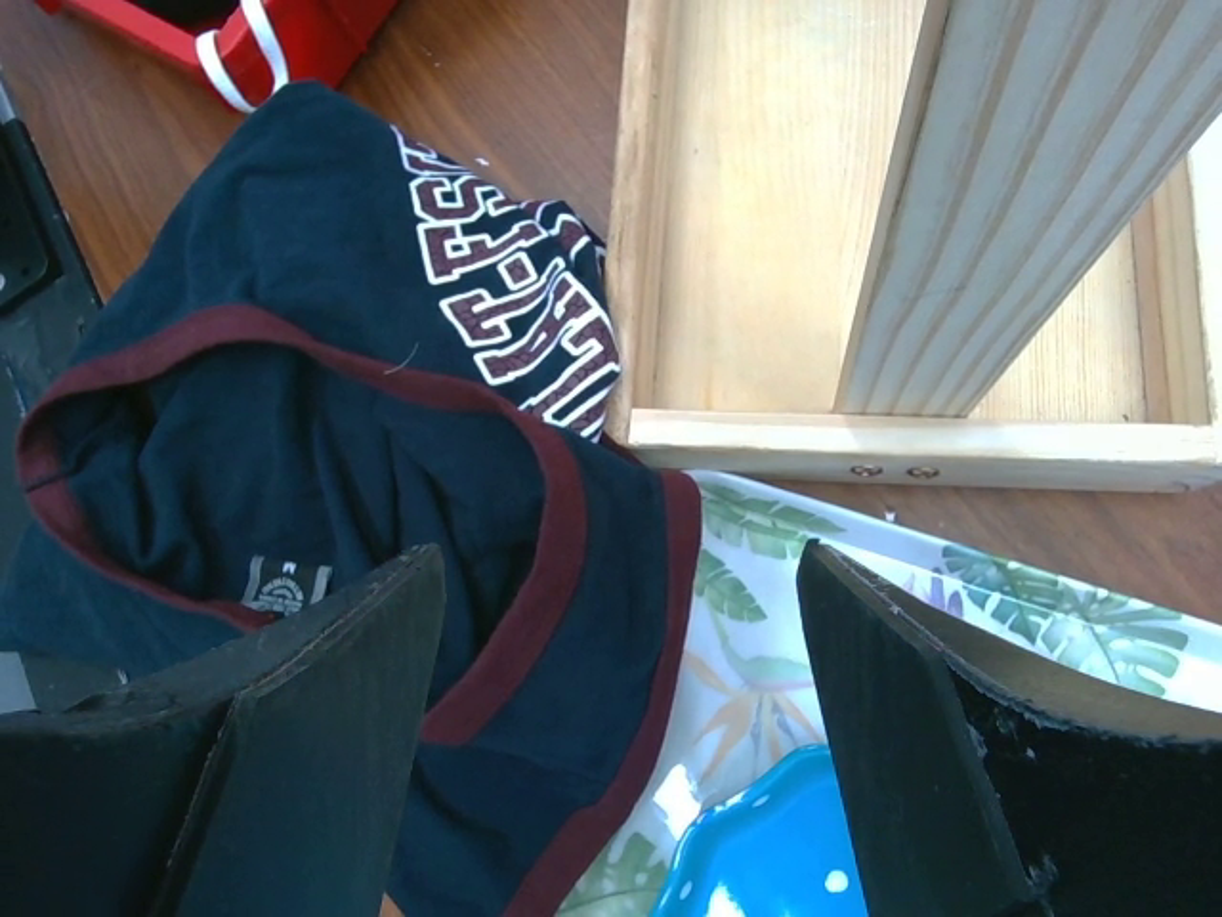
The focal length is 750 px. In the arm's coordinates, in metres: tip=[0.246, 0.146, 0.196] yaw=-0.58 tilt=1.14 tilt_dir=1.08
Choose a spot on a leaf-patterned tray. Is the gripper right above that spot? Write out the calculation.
Leaf-patterned tray: pixel (745, 698)
Going straight down, the gripper lands at: (688, 604)
Gap right in the image ≈ 0.016 m
Gap up in the image ≈ -0.033 m
Image right, in the arm's axes = (cos(yaw), sin(yaw)) = (cos(-0.58), sin(-0.58)) = (0.836, -0.548)
Image up, in the arm's axes = (-sin(yaw), cos(yaw)) = (0.548, 0.836)
Move = gap right × image right + gap up × image up = 0.016 × (0.836, -0.548) + (-0.033) × (0.548, 0.836) = (-0.005, -0.036) m
Goal = tip + move = (0.246, 0.146) + (-0.005, -0.036) = (0.241, 0.110) m
Distance to move = √((-0.005)² + (-0.036)²) = 0.036 m
Lined up (within 0.02 m)? 0.036 ≥ 0.02, so no
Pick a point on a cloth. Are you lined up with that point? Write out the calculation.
Cloth: pixel (354, 363)
Going straight down, the gripper lands at: (688, 604)
Gap right in the image ≈ -0.121 m
Gap up in the image ≈ 0.089 m
Image right, in the arm's axes = (cos(yaw), sin(yaw)) = (cos(-0.58), sin(-0.58)) = (0.836, -0.548)
Image up, in the arm's axes = (-sin(yaw), cos(yaw)) = (0.548, 0.836)
Move = gap right × image right + gap up × image up = -0.121 × (0.836, -0.548) + 0.089 × (0.548, 0.836) = (-0.052, 0.141) m
Goal = tip + move = (0.246, 0.146) + (-0.052, 0.141) = (0.194, 0.287) m
Distance to move = √((-0.052)² + 0.141²) = 0.150 m
Lined up (within 0.02 m)? 0.150 ≥ 0.02, so no
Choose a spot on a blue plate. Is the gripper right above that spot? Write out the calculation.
Blue plate: pixel (770, 851)
Going straight down, the gripper lands at: (688, 604)
Gap right in the image ≈ 0.023 m
Gap up in the image ≈ -0.089 m
Image right, in the arm's axes = (cos(yaw), sin(yaw)) = (cos(-0.58), sin(-0.58)) = (0.836, -0.548)
Image up, in the arm's axes = (-sin(yaw), cos(yaw)) = (0.548, 0.836)
Move = gap right × image right + gap up × image up = 0.023 × (0.836, -0.548) + (-0.089) × (0.548, 0.836) = (-0.030, -0.087) m
Goal = tip + move = (0.246, 0.146) + (-0.030, -0.087) = (0.216, 0.059) m
Distance to move = √((-0.030)² + (-0.087)²) = 0.092 m
Lined up (within 0.02 m)? 0.092 ≥ 0.02, so no
